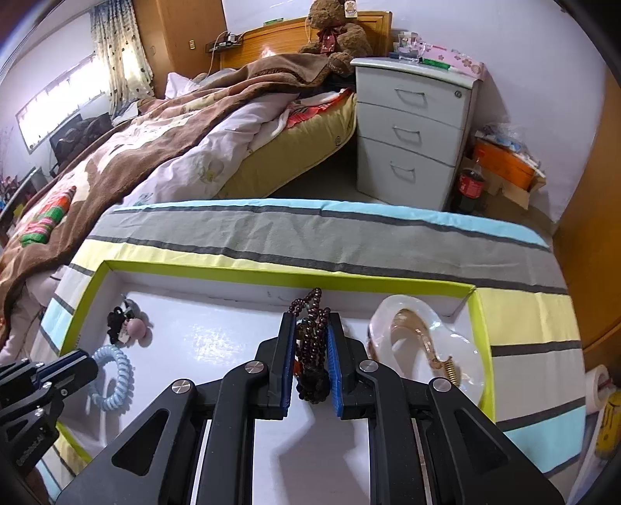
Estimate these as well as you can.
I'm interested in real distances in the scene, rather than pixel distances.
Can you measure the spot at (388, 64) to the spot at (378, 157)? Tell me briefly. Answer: Estimated: 365 millimetres.
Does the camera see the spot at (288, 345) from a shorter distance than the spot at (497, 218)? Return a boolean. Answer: True
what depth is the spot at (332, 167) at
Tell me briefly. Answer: Estimated at 1086 millimetres.
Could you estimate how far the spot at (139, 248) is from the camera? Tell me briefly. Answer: The depth is 200 millimetres.
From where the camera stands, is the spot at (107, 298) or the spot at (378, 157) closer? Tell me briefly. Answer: The spot at (107, 298) is in front.
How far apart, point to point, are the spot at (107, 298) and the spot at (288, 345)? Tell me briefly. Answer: ~179 millimetres
